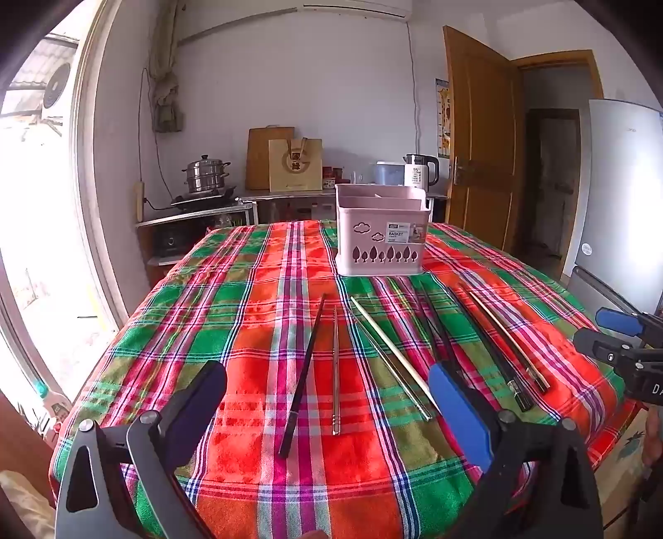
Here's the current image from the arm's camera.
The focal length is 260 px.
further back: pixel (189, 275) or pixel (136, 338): Pixel (189, 275).
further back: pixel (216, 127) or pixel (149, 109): Pixel (216, 127).
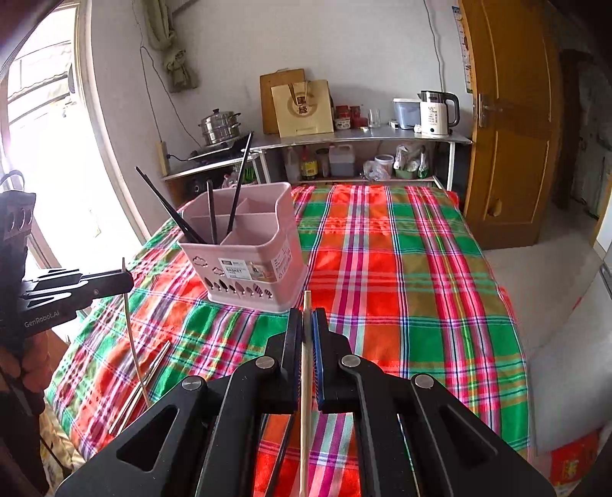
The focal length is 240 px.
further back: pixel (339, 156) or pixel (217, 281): Pixel (339, 156).
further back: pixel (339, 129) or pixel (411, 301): Pixel (339, 129).
